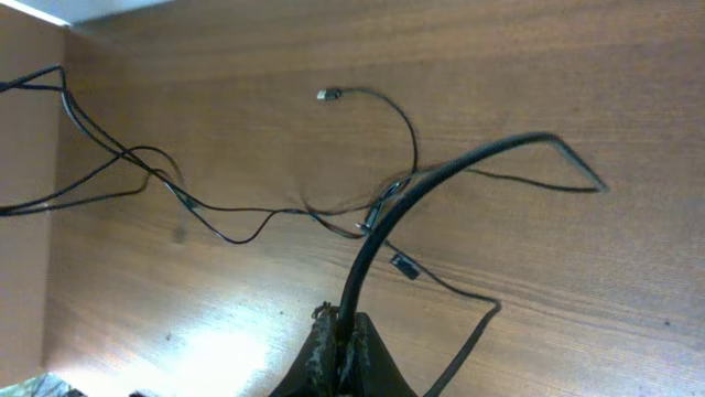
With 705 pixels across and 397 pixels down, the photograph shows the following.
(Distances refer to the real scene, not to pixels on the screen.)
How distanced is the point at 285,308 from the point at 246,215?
15.4 cm

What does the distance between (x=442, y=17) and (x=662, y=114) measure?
246 mm

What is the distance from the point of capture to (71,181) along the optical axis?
809 mm

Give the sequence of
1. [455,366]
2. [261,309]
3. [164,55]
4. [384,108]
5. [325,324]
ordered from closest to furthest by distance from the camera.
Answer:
[325,324] < [455,366] < [384,108] < [261,309] < [164,55]

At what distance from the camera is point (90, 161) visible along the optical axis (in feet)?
2.532

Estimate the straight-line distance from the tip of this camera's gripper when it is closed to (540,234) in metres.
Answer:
0.339

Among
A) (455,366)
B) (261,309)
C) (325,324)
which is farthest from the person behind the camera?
(261,309)

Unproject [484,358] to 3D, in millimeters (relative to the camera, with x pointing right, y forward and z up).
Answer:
(148, 391, -178)

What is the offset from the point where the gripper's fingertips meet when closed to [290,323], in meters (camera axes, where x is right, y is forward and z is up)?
(-0.085, 0.418, -0.147)

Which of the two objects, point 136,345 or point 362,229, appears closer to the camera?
point 362,229

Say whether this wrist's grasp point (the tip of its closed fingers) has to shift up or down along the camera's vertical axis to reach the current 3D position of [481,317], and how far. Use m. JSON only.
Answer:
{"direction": "down", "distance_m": 0.097}

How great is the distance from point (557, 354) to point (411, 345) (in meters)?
0.155

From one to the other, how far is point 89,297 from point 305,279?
22.24 inches

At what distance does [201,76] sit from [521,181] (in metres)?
0.536

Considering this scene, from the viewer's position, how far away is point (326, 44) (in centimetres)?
49.9

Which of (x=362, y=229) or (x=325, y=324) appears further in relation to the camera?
(x=362, y=229)

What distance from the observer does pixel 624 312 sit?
0.335m

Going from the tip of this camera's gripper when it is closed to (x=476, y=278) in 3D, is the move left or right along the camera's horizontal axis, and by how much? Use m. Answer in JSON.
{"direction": "right", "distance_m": 0.142}

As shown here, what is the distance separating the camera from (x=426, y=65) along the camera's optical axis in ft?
1.417

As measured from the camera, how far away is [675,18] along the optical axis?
0.325m

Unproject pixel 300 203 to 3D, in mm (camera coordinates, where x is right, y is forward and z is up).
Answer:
(-70, 511, -9)

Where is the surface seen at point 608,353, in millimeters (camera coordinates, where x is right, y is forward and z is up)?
(249, 340, -150)

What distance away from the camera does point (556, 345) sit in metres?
0.359

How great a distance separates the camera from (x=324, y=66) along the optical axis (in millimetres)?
500

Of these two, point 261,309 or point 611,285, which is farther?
point 261,309

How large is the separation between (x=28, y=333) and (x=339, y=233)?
33.56 inches

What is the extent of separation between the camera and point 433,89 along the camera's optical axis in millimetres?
427
